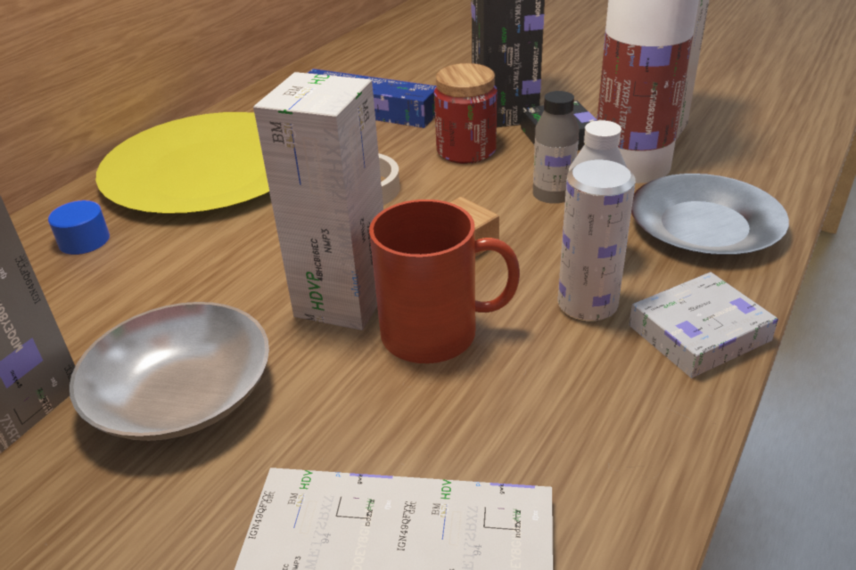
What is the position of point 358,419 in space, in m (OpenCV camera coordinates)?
(-0.053, 0.103, 0.589)

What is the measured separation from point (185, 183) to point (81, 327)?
25.4cm

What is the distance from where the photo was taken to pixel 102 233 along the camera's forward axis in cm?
79.4

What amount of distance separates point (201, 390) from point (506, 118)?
54.2cm

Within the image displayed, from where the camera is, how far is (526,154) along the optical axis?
3.014 feet

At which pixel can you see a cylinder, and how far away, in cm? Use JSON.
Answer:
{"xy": [78, 227], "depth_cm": 77.0}

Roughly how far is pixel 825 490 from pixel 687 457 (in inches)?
36.61

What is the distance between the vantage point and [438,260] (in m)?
0.574

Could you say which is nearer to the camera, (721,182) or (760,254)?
(760,254)

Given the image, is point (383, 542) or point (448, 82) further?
point (448, 82)

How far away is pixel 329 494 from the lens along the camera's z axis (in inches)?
20.40

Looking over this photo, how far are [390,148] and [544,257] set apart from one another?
292 mm

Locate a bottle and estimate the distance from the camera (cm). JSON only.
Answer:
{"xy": [555, 147], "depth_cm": 78.7}

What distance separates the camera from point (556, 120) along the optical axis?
776 millimetres

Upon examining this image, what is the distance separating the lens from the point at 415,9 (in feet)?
4.501

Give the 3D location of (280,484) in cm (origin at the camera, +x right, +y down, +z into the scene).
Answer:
(-10.1, 13.7, 52.7)

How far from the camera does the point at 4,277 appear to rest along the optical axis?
1.778 ft

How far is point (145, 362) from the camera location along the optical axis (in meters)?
0.641
